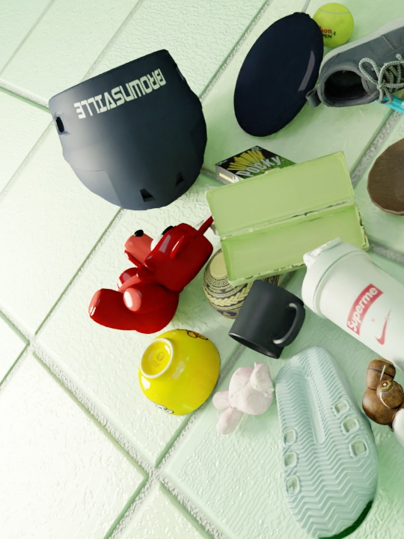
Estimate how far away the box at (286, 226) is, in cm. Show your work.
Edges: (215, 231), (354, 191)
Actual size ~ 18.6 cm
Size in the image = sqrt((354 - 215)**2 + (231 - 191)**2) = 145 px
Focal length ~ 690 px
Depth = focal length * actual size / size in the image = 690 * 18.6 / 145 = 88.5 cm
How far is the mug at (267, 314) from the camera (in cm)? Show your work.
Edges: (285, 289), (254, 351)
Actual size ~ 8.6 cm
Size in the image = sqrt((285 - 254)**2 + (351 - 289)**2) = 69 px
Depth = focal length * actual size / size in the image = 690 * 8.6 / 69 = 86.0 cm
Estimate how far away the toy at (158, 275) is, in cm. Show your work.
Edges: (209, 217), (139, 332)
Actual size ~ 19.2 cm
Size in the image = sqrt((209 - 139)**2 + (332 - 217)**2) = 135 px
Depth = focal length * actual size / size in the image = 690 * 19.2 / 135 = 98.1 cm
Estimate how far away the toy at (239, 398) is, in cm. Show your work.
Edges: (212, 404), (269, 368)
Actual size ~ 8.4 cm
Size in the image = sqrt((269 - 212)**2 + (404 - 368)**2) = 67 px
Depth = focal length * actual size / size in the image = 690 * 8.4 / 67 = 86.5 cm
